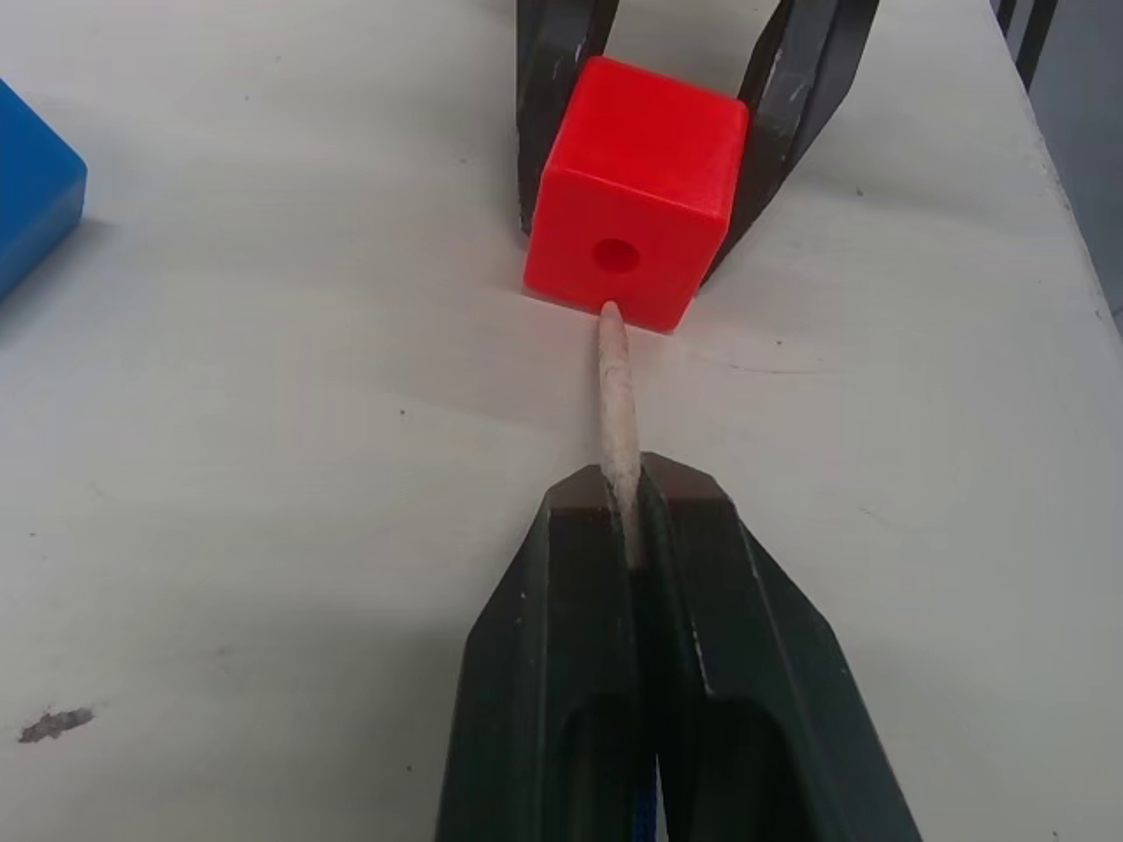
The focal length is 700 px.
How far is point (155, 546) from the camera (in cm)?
9.8
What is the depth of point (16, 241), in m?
0.101
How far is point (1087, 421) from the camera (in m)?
0.128
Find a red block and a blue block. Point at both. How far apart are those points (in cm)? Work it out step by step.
Red block: at (634, 209), depth ≈ 10.4 cm
Blue block: at (41, 167), depth ≈ 10.1 cm
Offset in the image plane ≈ 8.8 cm
Depth offset = 10.4 - 10.1 = 0.3 cm
Total distance = √(offset in the image plane² + depth offset²) = √(8.8² + 0.3²) = 8.8 cm
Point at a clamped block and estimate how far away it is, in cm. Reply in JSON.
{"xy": [695, 662], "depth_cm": 6.0}
